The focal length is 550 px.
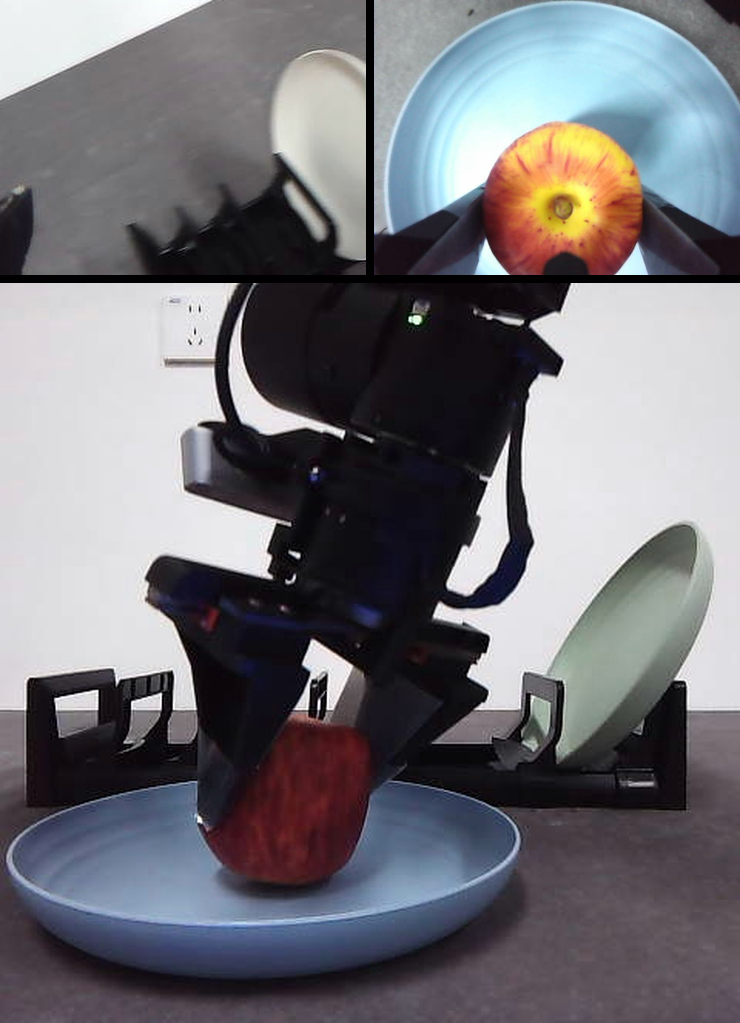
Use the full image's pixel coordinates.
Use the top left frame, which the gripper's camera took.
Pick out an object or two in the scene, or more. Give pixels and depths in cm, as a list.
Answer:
- cream-white plate [339, 154]: 55.6 cm

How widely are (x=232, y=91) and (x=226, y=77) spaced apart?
0.033 metres

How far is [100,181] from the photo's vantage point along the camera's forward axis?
72.4 cm

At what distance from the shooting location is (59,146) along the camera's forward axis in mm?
787

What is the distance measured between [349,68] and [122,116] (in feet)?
1.278

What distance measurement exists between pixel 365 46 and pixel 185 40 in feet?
0.932

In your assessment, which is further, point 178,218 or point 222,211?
point 178,218

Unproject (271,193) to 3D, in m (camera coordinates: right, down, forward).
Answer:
(0.098, 0.061, 0.611)

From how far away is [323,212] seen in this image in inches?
20.62

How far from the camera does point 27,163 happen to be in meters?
0.780

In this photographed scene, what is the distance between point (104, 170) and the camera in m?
0.735

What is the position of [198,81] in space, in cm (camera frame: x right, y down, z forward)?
(2.3, -8.3, 80.6)

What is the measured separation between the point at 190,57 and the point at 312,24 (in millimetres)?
193

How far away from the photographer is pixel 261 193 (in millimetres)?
624

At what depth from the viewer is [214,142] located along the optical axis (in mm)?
718

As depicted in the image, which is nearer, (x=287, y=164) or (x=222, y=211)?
(x=287, y=164)

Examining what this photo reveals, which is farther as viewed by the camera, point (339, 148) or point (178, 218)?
point (178, 218)

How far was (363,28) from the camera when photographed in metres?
0.776
